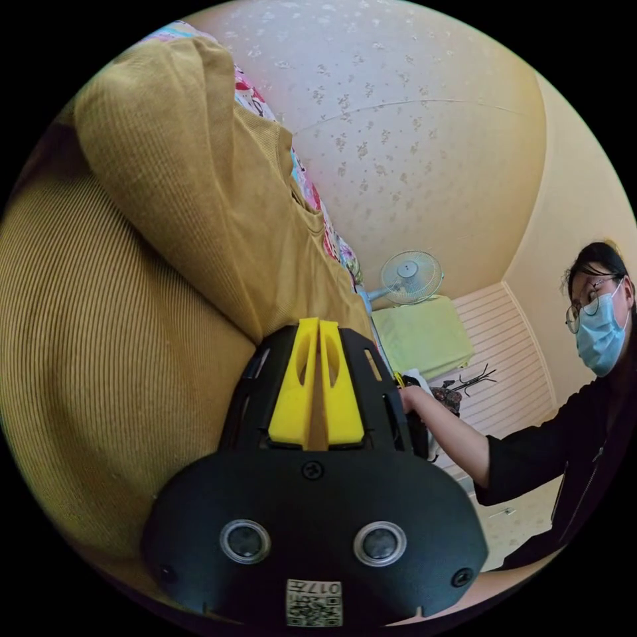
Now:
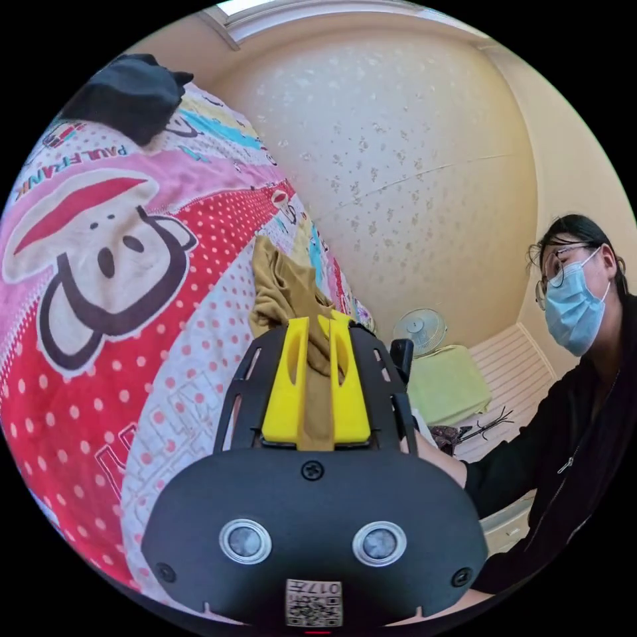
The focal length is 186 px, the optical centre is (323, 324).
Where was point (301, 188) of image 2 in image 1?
[273, 98]
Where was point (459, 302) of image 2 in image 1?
[450, 249]
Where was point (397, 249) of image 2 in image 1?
[390, 178]
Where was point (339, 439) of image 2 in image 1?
on the gripper
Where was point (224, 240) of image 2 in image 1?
out of view
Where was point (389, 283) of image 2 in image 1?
[377, 218]
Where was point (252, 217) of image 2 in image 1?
out of view
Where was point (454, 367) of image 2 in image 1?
[438, 319]
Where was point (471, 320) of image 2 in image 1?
[459, 271]
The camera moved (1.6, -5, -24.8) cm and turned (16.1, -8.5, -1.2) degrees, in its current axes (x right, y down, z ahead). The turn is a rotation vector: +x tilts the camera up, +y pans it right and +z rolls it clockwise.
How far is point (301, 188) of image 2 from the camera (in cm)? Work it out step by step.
Match in image 1: (273, 98)
Lens distortion: too large to triangulate
Depth by eye ~ 103.1 cm
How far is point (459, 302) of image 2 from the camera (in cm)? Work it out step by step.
Match in image 1: (450, 249)
Lens distortion: too large to triangulate
Depth by eye ~ 167.3 cm
